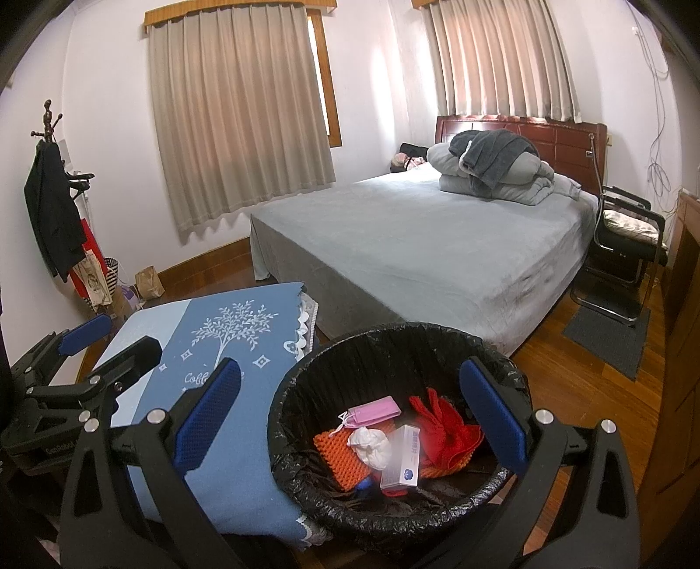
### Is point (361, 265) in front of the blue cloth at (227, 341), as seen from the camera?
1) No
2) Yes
1

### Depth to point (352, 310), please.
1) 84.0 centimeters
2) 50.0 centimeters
1

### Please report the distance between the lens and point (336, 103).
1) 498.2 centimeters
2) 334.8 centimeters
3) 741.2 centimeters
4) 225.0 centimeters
4

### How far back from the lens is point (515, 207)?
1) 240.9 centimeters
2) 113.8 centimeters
2

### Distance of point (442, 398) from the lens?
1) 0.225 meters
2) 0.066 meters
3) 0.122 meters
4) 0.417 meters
4

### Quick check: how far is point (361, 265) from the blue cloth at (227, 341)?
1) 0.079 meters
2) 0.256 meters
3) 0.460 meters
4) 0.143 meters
3

